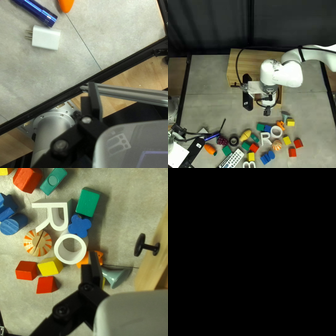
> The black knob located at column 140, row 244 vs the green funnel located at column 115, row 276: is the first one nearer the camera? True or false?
True
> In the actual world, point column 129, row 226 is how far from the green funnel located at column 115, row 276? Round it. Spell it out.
Four inches
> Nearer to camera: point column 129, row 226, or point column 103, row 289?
Point column 129, row 226
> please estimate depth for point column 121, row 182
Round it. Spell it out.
Eleven inches
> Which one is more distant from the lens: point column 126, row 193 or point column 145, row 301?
Point column 126, row 193
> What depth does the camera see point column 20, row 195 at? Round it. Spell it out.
Thirteen inches
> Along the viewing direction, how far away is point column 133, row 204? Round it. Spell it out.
Twelve inches
